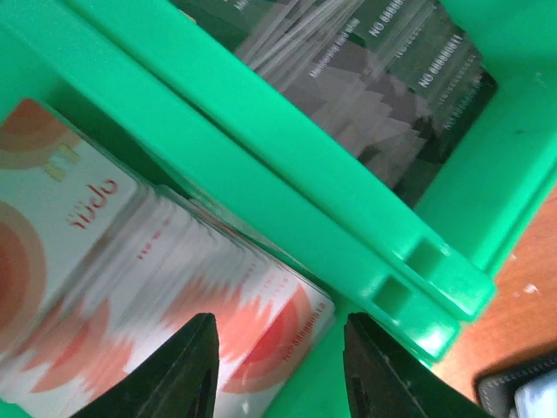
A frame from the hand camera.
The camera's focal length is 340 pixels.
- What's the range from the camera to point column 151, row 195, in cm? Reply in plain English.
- 12.3 centimeters.
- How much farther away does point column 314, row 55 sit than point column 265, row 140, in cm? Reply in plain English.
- Point column 314, row 55 is farther by 6.0 centimeters.
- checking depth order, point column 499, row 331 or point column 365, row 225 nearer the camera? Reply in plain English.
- I'd say point column 365, row 225.
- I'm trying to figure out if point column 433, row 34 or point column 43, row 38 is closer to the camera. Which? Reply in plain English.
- The closer one is point column 43, row 38.
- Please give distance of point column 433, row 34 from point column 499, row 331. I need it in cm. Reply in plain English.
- Approximately 14.1 centimeters.
